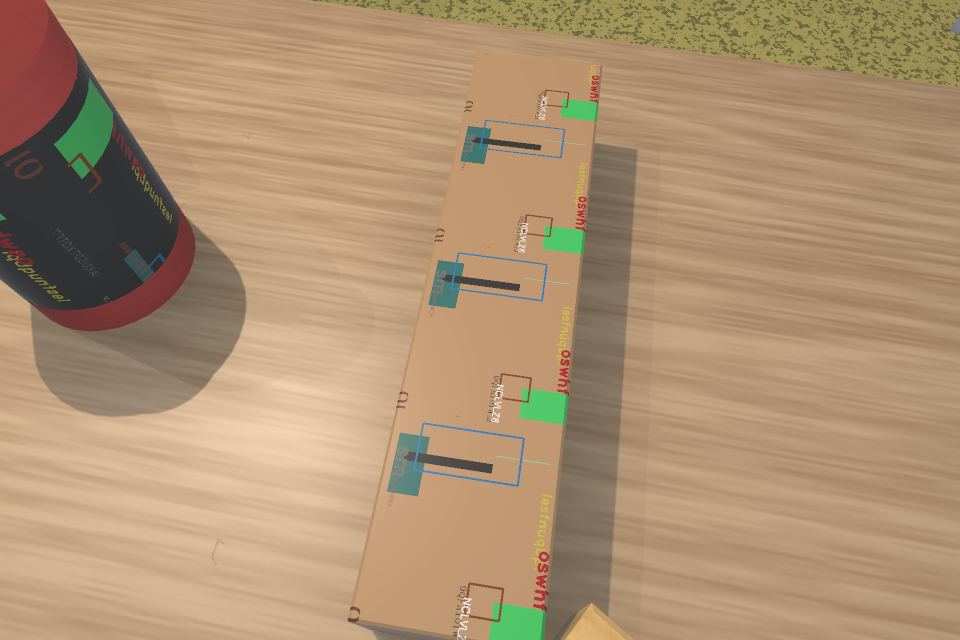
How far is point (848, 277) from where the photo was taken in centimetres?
23.8

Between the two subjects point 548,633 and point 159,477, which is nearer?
point 548,633

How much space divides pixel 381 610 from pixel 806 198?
211 mm

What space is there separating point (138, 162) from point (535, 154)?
4.82 inches

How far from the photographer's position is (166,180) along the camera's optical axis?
0.259m

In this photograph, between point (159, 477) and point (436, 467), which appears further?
point (159, 477)

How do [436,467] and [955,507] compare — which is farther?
[955,507]

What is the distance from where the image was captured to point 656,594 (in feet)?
0.620

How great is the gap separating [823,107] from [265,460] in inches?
10.08

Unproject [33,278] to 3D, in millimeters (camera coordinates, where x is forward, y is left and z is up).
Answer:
(198, 132, 12)

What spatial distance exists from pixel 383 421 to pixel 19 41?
0.446ft

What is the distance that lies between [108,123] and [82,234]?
0.032 metres

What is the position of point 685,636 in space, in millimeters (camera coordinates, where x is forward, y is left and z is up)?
(184, -57, -87)

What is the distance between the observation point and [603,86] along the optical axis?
11.10 inches

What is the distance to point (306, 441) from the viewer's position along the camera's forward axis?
8.27 inches

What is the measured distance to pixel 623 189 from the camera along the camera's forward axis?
25.6cm

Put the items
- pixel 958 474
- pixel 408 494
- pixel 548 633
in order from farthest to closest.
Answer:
pixel 958 474
pixel 548 633
pixel 408 494

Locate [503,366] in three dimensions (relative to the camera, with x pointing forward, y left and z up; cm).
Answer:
(18.0, -0.6, -1.3)

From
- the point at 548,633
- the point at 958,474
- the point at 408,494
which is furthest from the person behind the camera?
the point at 958,474

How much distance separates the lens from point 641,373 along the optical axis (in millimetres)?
221

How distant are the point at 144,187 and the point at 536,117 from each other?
126 mm

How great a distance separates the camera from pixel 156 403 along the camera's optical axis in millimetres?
216

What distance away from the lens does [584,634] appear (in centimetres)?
14.4
